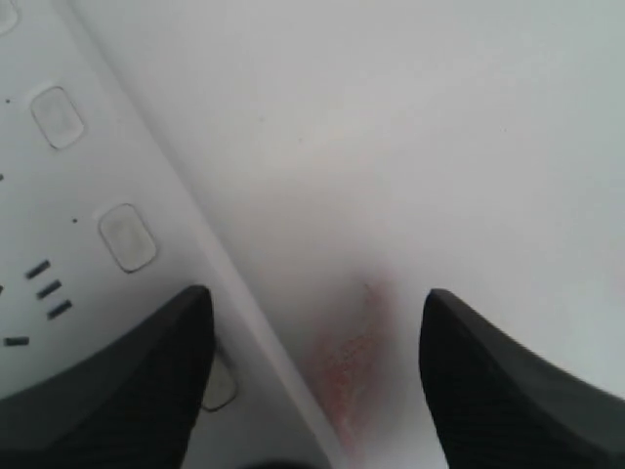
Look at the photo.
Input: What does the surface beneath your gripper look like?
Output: Plain, whitish, with a reddish mark
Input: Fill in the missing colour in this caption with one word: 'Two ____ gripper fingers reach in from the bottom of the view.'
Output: Black
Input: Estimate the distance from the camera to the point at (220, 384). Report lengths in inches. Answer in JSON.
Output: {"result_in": 4.8}
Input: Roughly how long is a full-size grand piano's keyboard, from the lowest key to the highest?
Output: About 1.2 metres
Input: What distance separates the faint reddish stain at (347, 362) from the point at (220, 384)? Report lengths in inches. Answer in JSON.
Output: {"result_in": 1.5}
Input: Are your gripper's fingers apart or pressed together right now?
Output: Apart, with a gap between
